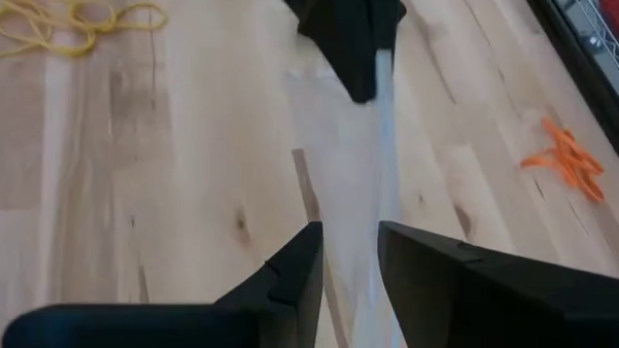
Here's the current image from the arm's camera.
> Could you figure out which of the point at [209, 179] and the point at [615, 70] is farther away?
point at [615, 70]
> Which would the camera see as farther away: the point at [470, 211] or the point at [155, 293]?
point at [470, 211]
> How far is the point at [555, 259] from where the picture was taken (cm)?
28.9
> From where this photo was taken, how far away is the point at [225, 172] (cm)?
26.0
> What is the depth value of the point at [142, 46] (cm)?
28.9
> Give an estimate of the distance between the point at [142, 46] and the point at [615, 70]. Give it in cm.
137.3
> Next, the distance between the point at [470, 211] and the point at [555, 259]. Give it in cm.
8.9
